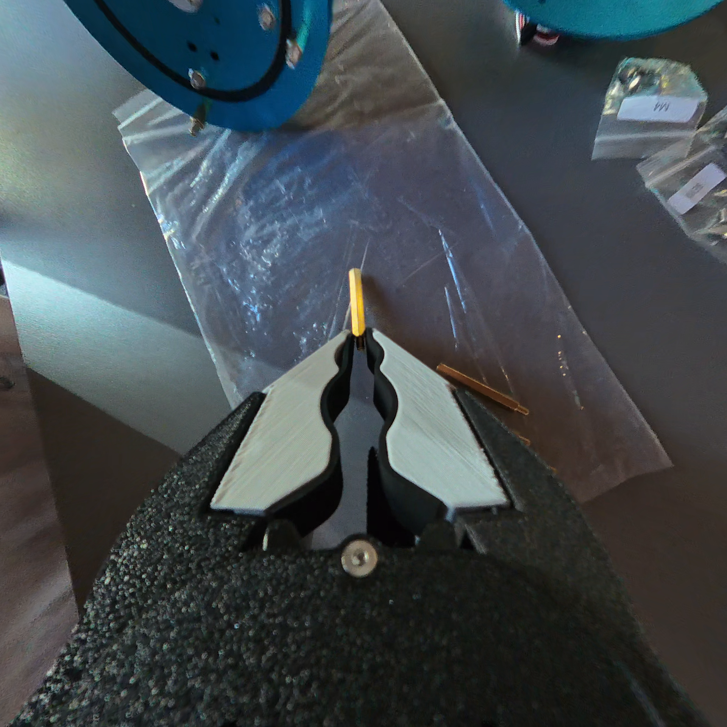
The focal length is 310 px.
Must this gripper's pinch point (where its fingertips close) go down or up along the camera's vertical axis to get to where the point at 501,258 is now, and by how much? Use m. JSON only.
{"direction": "up", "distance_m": 0.039}

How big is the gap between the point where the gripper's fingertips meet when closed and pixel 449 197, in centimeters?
8.8

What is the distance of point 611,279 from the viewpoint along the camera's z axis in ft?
0.490

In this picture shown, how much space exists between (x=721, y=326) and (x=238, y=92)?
0.258 meters

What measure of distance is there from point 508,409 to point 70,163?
29.7cm

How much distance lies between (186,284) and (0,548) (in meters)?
0.159

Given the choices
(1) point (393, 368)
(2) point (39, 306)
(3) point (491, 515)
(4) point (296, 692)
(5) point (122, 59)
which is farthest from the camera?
(2) point (39, 306)

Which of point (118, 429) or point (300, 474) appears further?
point (118, 429)

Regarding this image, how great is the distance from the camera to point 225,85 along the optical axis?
0.151 m

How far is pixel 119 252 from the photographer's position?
0.590ft

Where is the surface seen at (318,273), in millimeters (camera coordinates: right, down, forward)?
(-24, -49, 166)

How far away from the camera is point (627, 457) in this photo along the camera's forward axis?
5.44 inches

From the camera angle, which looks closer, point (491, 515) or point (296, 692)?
point (296, 692)

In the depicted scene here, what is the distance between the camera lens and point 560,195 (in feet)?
0.517

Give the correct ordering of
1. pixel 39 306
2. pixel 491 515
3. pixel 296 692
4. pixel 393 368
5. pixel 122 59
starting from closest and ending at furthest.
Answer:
1. pixel 296 692
2. pixel 491 515
3. pixel 393 368
4. pixel 122 59
5. pixel 39 306

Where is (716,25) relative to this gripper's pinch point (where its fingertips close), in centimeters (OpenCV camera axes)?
(18.6, -16.2, 0.8)

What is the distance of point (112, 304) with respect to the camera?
17.6cm

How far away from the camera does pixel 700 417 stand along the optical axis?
0.450ft

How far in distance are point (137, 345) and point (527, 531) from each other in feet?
0.651

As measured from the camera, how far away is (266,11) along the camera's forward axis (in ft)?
0.401

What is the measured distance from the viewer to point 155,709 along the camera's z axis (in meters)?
0.037

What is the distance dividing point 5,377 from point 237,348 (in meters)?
0.143

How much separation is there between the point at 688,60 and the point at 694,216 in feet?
0.287

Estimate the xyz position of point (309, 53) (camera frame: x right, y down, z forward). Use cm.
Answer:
(-2.4, -13.6, 13.3)

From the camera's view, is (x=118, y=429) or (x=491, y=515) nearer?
(x=491, y=515)

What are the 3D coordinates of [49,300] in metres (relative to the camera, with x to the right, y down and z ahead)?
(-0.186, -0.038, 0.180)

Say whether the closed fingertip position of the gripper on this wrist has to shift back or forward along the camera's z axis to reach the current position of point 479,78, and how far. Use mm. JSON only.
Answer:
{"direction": "forward", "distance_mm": 19}
